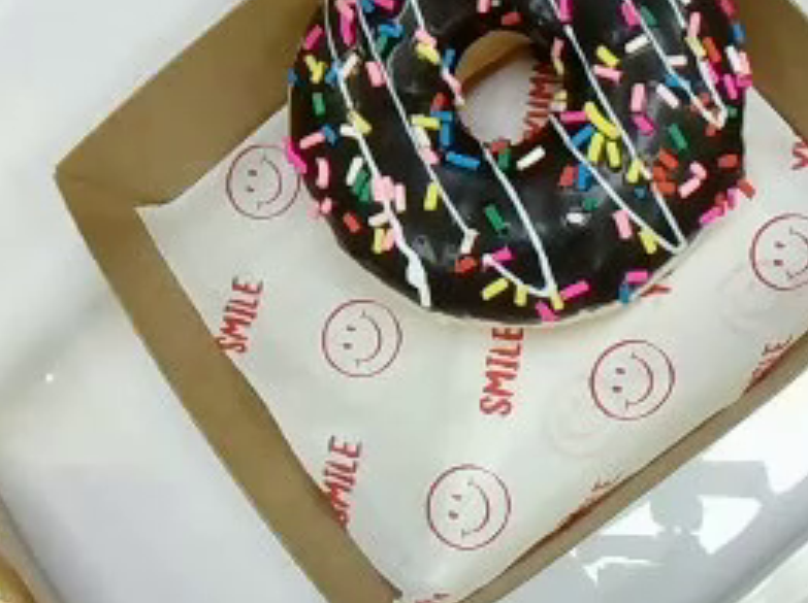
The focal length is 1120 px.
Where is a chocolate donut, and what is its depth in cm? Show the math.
Position in the image: (546, 224)
Endpoints: (289, 100), (744, 100)
Size in pixels = 744 − 289 = 455 px
Actual size ≈ 9.1 cm
Depth = focal length × actual size / size in pixels = 1120 × 9.1 / 455 = 22.4 cm
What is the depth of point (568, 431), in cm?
22.8
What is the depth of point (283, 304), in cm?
23.8
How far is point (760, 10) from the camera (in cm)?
22.2
